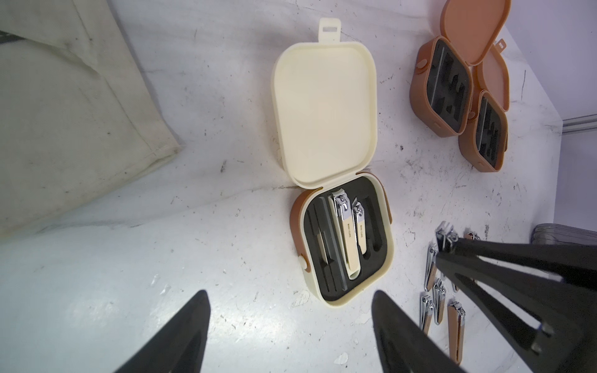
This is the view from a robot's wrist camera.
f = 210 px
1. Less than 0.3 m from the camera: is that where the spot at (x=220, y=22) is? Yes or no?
yes
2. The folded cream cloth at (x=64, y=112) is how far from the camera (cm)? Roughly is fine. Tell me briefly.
The folded cream cloth at (x=64, y=112) is at a depth of 12 cm.
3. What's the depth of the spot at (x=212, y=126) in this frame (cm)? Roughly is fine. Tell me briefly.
Seen from the camera, the spot at (x=212, y=126) lies at a depth of 17 cm.
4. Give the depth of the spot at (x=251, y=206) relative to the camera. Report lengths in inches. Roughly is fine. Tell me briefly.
The spot at (x=251, y=206) is at a depth of 7 in.
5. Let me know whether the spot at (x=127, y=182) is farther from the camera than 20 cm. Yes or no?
no
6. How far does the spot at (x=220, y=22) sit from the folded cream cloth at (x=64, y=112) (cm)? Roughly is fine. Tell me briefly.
From the folded cream cloth at (x=64, y=112) to the spot at (x=220, y=22) it is 12 cm.
